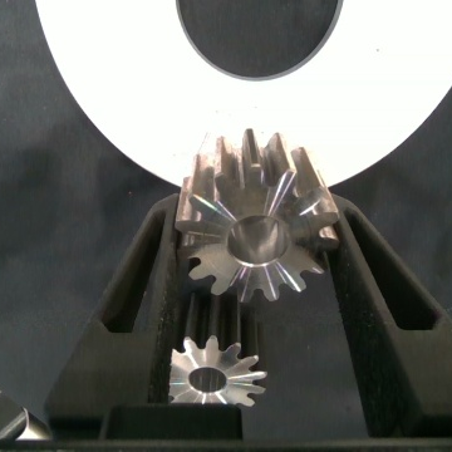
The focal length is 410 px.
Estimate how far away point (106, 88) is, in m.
0.14
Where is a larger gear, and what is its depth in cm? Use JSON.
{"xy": [255, 212], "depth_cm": 10.0}
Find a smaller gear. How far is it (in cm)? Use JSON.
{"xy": [214, 377], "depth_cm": 17.0}
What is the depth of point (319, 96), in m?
0.14
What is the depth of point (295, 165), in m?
0.11
